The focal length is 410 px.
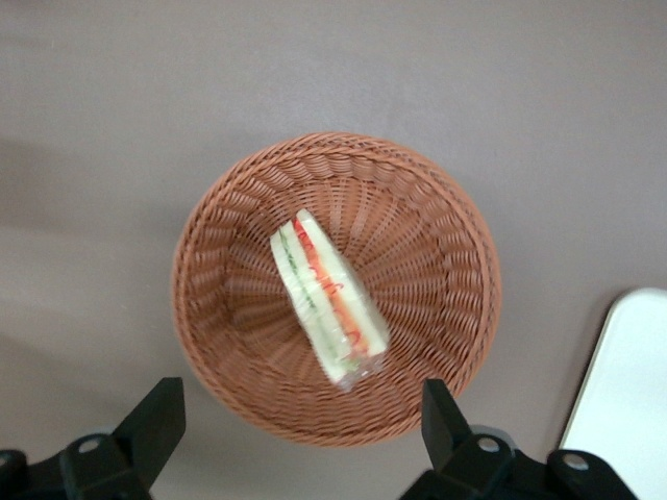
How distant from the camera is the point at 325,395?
41.9 cm

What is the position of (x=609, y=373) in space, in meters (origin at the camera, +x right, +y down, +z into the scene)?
(0.292, 0.126, 0.429)

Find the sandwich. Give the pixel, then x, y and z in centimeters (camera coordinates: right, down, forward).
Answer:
(328,297), at (-0.6, 3.2, 31.4)

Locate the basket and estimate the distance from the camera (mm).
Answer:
(438, 261), 393 mm

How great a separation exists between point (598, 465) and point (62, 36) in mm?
480

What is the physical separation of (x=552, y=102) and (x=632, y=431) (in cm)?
36.7

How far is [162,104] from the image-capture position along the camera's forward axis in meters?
0.377

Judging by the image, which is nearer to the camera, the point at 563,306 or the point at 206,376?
the point at 206,376

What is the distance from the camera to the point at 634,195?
1.290ft

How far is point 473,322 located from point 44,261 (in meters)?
0.428

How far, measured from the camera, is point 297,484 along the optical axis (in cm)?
46.2

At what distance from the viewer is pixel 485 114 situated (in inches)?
14.88

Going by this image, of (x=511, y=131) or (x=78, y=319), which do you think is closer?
(x=511, y=131)

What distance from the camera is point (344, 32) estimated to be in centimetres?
36.4

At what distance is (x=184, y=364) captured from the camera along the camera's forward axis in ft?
1.415

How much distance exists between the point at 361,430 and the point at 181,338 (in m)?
0.192

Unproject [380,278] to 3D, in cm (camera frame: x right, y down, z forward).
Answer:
(4.3, 2.3, 39.4)

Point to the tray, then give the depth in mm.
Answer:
(625, 396), 436 mm

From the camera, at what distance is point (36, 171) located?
389 millimetres

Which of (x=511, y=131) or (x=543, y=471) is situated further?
(x=511, y=131)
